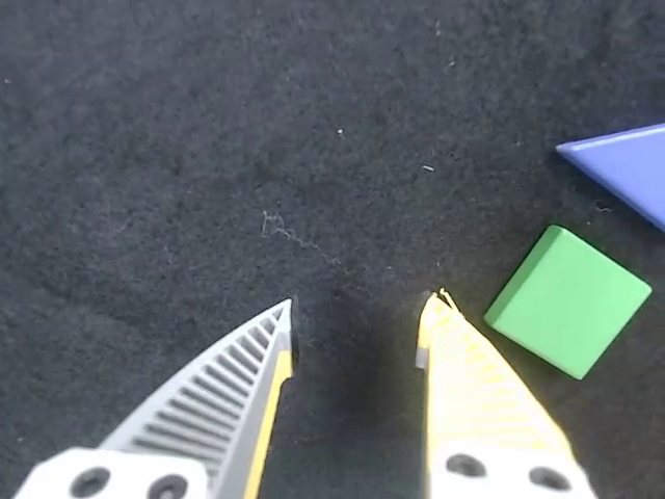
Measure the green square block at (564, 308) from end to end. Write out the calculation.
Real size ≈ 3.5 cm
Edge pixels: (533, 352), (602, 255)
Size in pixels = √((602 - 533)² + (352 - 255)²) = 119 px
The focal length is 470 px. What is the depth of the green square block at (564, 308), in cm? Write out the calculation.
Distance from the camera = focal length × real size / size in pixels = 470 × 3.5 / 119 = 13.8 cm
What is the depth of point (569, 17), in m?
0.129
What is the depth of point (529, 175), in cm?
13.9
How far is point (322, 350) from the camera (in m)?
0.151
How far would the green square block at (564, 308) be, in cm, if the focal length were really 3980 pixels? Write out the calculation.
Distance from the camera = focal length × real size / size in pixels = 3980 × 3.5 / 119 = 117.1 cm
